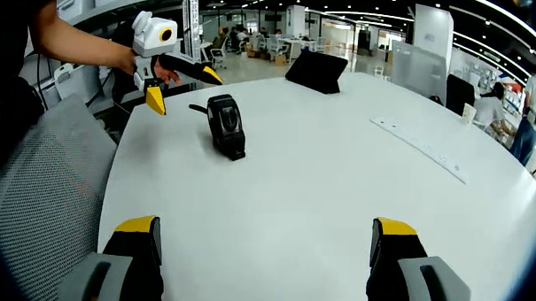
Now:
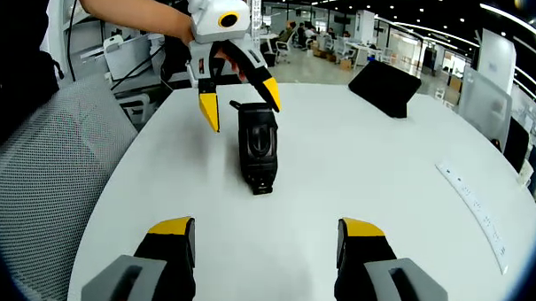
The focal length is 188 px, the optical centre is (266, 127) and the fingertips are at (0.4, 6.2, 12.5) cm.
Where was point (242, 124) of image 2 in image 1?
[213, 110]
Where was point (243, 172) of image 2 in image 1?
[219, 148]
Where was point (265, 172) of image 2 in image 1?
[237, 140]
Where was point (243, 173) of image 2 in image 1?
[219, 149]
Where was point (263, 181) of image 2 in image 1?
[237, 149]
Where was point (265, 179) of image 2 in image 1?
[238, 147]
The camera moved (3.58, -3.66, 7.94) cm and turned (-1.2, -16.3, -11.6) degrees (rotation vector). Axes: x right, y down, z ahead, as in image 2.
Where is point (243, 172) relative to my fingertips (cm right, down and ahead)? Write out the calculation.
Match in image 1: (219, 148)
Lens distortion: small
Corrected for the turn = (219, 148) rotated by (1.2, 16.3, 11.6) degrees = (270, 139)
Disparity in y = 139 - 172 = -33 px
Pixels from centre = 139 - 127 = 12 px
Depth = (focal length * move down - pixels from centre * move ahead) / disparity = (188 * (-3.66) - 12 * 7.94) / (-33) = (-688.08 - 95.28) / (-33) = -783.36 / (-33) = 23.7 cm
Right of the camera = (x - centre x) * depth / focal length = (243 - 266) * 23.7 / 188 = -2.9 cm
Down from the camera = (y - centre y) * depth / focal length = (172 - 127) * 23.7 / 188 = 5.7 cm
From the fingertips = (right, down, depth) - fingertips = (-2.9, 5.7, 23.7) - (0.4, 6.2, 12.5) = (-3.3, -0.5, 11.2) cm
Between the fingers? no
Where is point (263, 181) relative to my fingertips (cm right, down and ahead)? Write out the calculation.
Match in image 1: (237, 149)
Lens distortion: small
Corrected for the turn = (237, 149) rotated by (1.2, 16.3, 11.6) degrees = (287, 144)
Disparity in y = 144 - 181 = -37 px
Pixels from centre = 144 - 127 = 17 px
Depth = (focal length * move down - pixels from centre * move ahead) / disparity = (188 * (-3.66) - 17 * 7.94) / (-37) = (-688.08 - 134.98) / (-37) = -823.06 / (-37) = 22.2 cm
Right of the camera ~ -0.4 cm
Down from the camera ~ 6.6 cm
From the fingertips = (right, down, depth) - fingertips = (-0.4, 6.6, 22.2) - (0.4, 6.2, 12.5) = (-0.8, 0.4, 9.7) cm
Between the fingers? no
